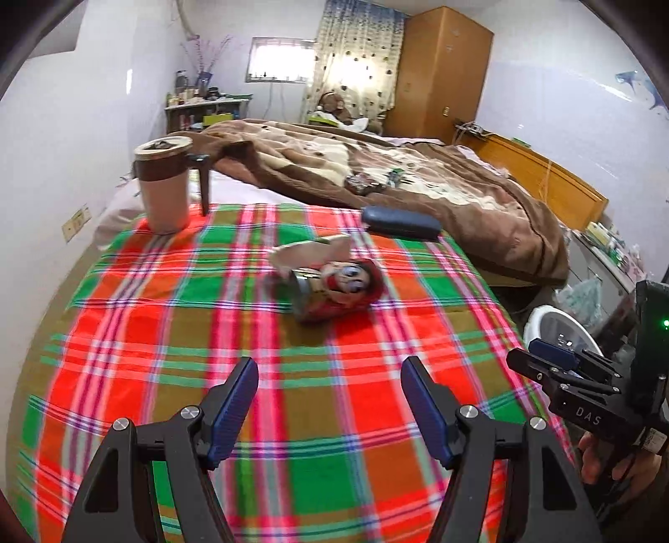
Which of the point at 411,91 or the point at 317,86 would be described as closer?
the point at 411,91

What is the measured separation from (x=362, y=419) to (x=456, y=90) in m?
2.383

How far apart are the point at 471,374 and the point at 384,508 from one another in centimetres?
15.3

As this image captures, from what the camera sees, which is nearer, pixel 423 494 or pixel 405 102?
pixel 423 494

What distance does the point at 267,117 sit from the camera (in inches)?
80.40

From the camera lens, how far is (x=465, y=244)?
673 millimetres

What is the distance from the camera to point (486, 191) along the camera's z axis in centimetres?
101.5

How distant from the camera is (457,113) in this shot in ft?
5.178

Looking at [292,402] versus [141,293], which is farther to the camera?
[141,293]

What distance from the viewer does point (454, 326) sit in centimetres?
26.5

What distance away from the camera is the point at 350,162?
94.2 cm

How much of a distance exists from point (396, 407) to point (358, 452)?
5.0cm

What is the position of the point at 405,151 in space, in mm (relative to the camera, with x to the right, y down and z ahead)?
(470, -908, 1422)

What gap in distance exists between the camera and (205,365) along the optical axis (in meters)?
0.189

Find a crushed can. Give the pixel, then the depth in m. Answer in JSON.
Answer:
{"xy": [334, 287], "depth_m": 0.221}

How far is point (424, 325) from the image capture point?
26.1cm

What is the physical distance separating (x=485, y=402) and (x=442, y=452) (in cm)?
18.2

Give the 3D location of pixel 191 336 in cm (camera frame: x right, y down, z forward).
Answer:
(-12.6, 3.9, 20.5)
